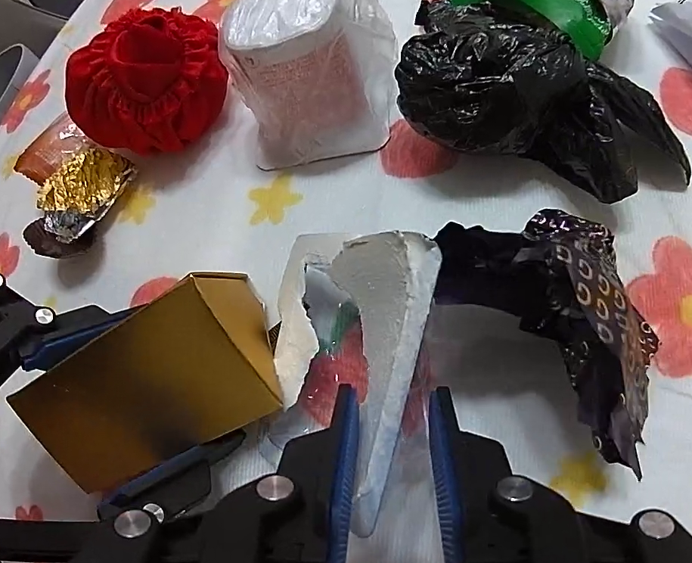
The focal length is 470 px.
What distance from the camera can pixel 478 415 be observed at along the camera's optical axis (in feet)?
0.477

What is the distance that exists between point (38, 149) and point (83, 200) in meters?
0.056

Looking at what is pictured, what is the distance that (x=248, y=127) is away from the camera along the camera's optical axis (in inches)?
8.66

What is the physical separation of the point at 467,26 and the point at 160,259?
16.9 centimetres

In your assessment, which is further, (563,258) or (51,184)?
(51,184)

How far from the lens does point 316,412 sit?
15.9cm

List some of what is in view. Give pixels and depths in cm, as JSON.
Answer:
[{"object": "red cloth bag", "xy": [144, 86], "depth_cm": 17.8}]

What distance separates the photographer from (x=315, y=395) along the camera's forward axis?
16.1 cm

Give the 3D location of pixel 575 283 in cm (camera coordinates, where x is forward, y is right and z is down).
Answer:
(10.6, 5.7, 0.0)

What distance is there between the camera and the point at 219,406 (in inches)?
5.24

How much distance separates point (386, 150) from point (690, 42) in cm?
16.5

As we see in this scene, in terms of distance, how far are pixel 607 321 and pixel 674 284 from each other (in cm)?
6.3

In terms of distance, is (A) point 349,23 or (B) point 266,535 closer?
(B) point 266,535

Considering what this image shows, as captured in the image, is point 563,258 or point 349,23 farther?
point 349,23

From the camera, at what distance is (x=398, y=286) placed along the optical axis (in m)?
0.107

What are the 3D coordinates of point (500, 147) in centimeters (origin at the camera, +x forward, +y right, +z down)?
(15.3, 5.4, -4.8)

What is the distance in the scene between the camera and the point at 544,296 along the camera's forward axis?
115 mm

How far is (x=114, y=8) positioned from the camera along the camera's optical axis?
33.8cm
